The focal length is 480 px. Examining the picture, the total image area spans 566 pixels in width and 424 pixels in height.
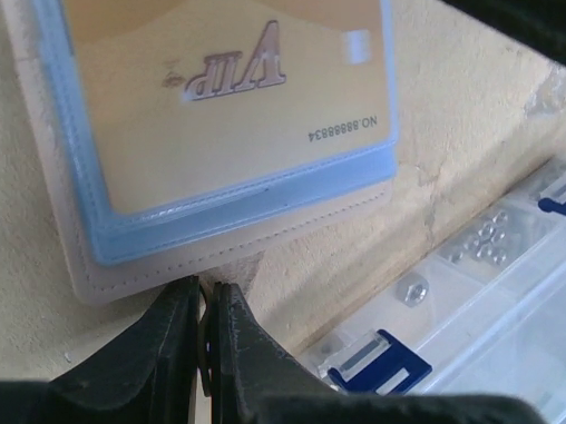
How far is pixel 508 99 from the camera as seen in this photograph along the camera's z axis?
212 mm

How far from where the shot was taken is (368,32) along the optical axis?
0.452ft

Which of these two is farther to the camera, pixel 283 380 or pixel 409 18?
pixel 409 18

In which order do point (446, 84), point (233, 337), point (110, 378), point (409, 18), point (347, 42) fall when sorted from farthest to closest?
1. point (446, 84)
2. point (409, 18)
3. point (347, 42)
4. point (233, 337)
5. point (110, 378)

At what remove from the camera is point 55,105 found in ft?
0.35

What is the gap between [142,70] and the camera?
0.11 metres

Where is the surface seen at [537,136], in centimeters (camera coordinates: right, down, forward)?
(11.7, -3.5, 23.6)

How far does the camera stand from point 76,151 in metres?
0.11

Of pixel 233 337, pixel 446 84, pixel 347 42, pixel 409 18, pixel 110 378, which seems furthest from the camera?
pixel 446 84

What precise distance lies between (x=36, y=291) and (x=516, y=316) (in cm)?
16.6

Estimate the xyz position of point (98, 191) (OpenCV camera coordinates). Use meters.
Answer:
(-0.046, -0.005, 0.116)

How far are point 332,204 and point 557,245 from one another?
98 mm

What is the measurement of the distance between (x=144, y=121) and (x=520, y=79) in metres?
0.17

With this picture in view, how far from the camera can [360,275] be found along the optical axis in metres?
0.20

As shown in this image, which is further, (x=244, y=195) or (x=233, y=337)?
(x=244, y=195)

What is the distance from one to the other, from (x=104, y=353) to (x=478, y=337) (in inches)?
5.52

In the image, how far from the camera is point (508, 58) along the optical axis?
202 mm

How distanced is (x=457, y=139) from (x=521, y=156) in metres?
0.05

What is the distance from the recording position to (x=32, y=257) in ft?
0.39

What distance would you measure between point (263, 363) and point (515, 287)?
0.467 ft

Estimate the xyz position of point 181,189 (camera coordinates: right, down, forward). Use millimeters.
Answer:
(-27, -6, 125)

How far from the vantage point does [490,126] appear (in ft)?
0.69

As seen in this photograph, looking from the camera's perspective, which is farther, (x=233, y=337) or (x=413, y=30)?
(x=413, y=30)
